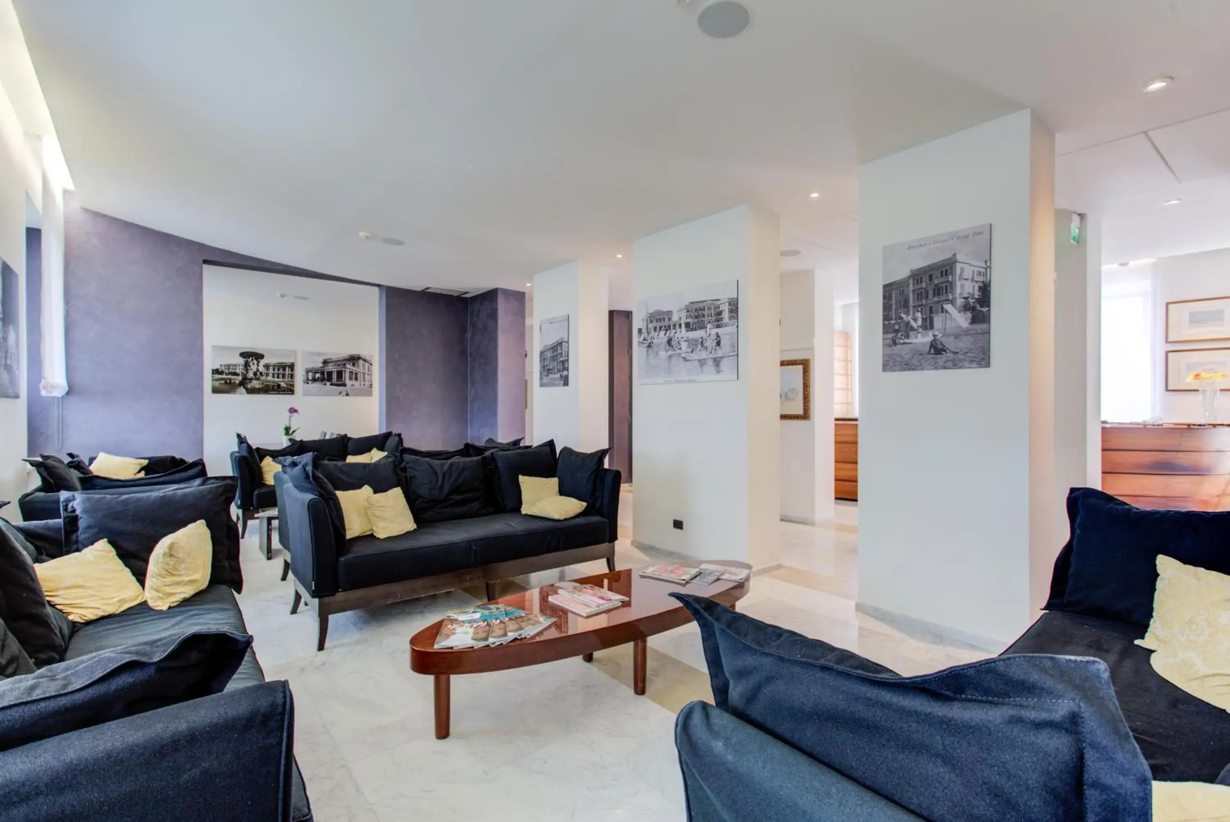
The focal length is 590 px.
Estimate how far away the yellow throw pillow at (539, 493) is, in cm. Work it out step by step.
Edge pixels: (520, 492), (559, 492)
Actual span ≈ 28.5 cm
Span in pixels = 559 - 520 = 39 px
Distance = focal length · actual span / span in pixels = 590 · 28.5 / 39 = 431.2 cm
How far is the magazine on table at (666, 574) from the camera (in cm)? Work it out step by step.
Edge pixels: (640, 574), (700, 569)
Actual span ≈ 32.7 cm
Span in pixels = √((700 - 640)² + (574 - 569)²) = 60 px
Distance = focal length · actual span / span in pixels = 590 · 32.7 / 60 = 321.6 cm
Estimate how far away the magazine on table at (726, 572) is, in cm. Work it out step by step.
Edge pixels: (698, 573), (750, 573)
Actual span ≈ 28.1 cm
Span in pixels = 750 - 698 = 52 px
Distance = focal length · actual span / span in pixels = 590 · 28.1 / 52 = 318.8 cm
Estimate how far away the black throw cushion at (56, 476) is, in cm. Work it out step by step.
Edge pixels: (24, 459), (81, 489)
Actual span ≈ 39.5 cm
Span in pixels = √((81 - 24)² + (489 - 459)²) = 64 px
Distance = focal length · actual span / span in pixels = 590 · 39.5 / 64 = 364.1 cm
